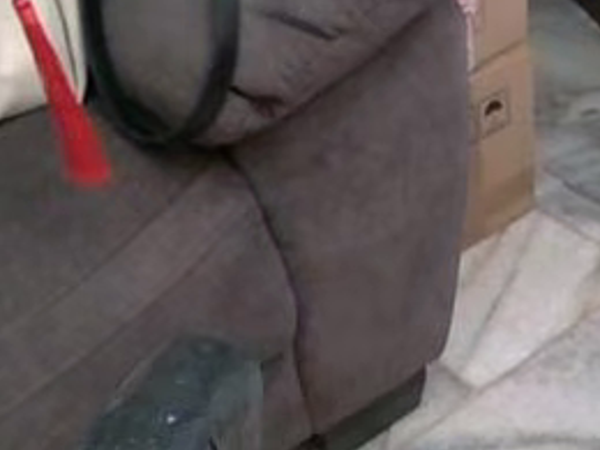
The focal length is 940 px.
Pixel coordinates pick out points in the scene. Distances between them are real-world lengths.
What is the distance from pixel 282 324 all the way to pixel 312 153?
14.1 centimetres

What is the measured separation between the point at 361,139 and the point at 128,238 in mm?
196

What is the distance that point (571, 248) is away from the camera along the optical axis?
1118mm

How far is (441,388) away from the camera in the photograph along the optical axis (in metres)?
0.987

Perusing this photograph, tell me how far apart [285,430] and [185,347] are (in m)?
0.764

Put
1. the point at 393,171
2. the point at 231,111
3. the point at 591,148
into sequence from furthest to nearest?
1. the point at 591,148
2. the point at 393,171
3. the point at 231,111

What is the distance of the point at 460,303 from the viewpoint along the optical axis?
107.8 centimetres

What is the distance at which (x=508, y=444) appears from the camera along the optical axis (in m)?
0.915

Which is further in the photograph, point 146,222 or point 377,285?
point 377,285

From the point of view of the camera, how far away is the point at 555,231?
114.6cm

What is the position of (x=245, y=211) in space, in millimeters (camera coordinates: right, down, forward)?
(-37, -9, 683)

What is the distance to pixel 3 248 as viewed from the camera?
627 mm

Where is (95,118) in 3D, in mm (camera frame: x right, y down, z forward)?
(-144, -74, 702)

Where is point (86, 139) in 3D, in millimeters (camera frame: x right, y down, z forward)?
(-122, -48, 566)

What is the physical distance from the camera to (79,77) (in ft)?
2.347

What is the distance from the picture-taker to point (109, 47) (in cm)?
68.8

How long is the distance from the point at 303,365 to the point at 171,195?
227 millimetres

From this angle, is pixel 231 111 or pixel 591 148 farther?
pixel 591 148

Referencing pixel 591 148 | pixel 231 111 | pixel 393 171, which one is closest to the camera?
pixel 231 111

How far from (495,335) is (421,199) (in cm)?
29.8

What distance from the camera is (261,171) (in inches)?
27.15

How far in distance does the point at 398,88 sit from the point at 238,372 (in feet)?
2.124

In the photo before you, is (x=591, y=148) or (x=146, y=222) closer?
(x=146, y=222)
